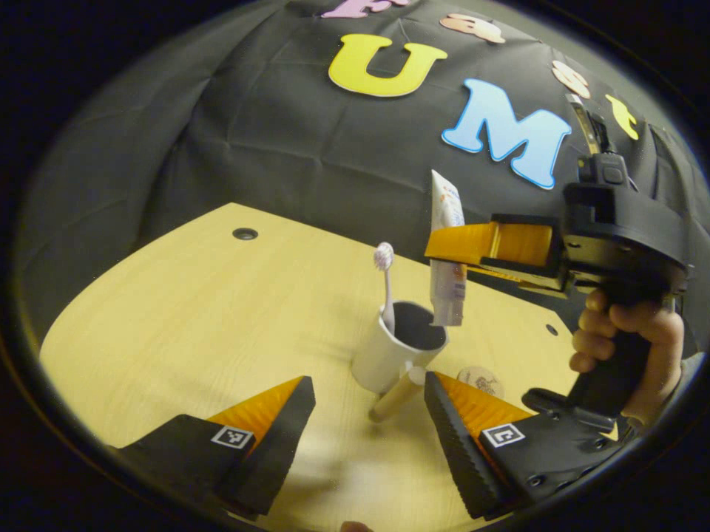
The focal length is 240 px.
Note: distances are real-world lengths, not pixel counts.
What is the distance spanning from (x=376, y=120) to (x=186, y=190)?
0.673 meters

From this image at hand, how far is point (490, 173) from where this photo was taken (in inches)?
20.17

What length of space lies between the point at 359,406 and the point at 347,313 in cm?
16.7

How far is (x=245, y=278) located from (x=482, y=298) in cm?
53.2

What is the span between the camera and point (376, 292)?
1.417ft

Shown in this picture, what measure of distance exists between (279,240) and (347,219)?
0.202m

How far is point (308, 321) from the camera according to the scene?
321 mm

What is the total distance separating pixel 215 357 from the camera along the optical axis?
219 mm

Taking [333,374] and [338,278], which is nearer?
[333,374]

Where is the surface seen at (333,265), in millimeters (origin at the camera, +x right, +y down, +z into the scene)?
(-42, -1, 474)

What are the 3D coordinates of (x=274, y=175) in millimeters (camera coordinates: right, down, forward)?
(-229, -289, 594)

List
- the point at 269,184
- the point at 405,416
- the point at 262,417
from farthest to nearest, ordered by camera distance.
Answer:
1. the point at 269,184
2. the point at 405,416
3. the point at 262,417

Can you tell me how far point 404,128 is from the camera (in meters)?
0.501

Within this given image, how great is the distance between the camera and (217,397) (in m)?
0.176

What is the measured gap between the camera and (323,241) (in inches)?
22.01

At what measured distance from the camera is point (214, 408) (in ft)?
0.531

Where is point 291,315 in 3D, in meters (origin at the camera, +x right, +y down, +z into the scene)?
(-0.091, 0.079, 0.321)

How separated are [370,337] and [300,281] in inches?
8.03

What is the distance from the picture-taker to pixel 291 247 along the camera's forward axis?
49.3cm

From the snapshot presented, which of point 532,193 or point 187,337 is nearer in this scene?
point 187,337

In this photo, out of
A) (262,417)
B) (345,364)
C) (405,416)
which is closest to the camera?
(262,417)

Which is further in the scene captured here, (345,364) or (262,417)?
(345,364)

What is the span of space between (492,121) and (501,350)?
2.105 feet
